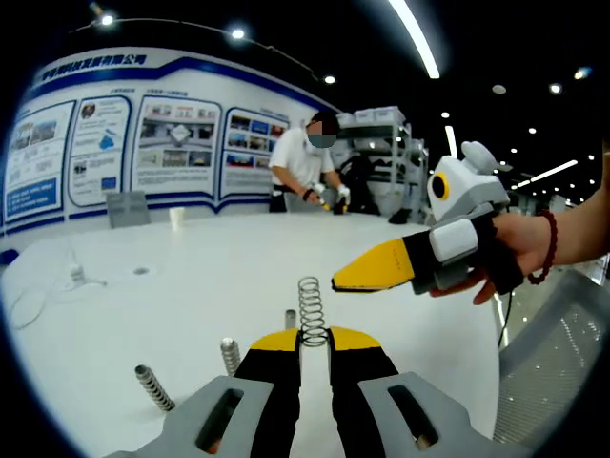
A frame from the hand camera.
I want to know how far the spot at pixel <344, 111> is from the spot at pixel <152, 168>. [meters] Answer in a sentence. The vector from the spot at pixel <344, 111> to the spot at pixel <152, 168> has a length of 3.46 meters.
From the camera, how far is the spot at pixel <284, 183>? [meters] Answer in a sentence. Seen from the camera, the spot at pixel <284, 183> lies at a depth of 1.41 meters.
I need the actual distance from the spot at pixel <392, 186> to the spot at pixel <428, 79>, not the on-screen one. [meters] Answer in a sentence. The real-world distance between the spot at pixel <392, 186> and the spot at pixel <428, 79> is approximately 2.27 meters.
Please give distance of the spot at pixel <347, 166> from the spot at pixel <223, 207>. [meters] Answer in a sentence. The direct distance between the spot at pixel <347, 166> and the spot at pixel <223, 207> works out to 1.55 meters.
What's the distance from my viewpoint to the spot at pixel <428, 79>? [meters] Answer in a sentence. Seen from the camera, the spot at pixel <428, 79> lies at a depth of 2.18 meters.
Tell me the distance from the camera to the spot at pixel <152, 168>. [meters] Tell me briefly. The depth of the spot at pixel <152, 168> is 1.46 meters.
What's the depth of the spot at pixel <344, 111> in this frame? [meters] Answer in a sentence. The spot at pixel <344, 111> is at a depth of 3.42 meters.
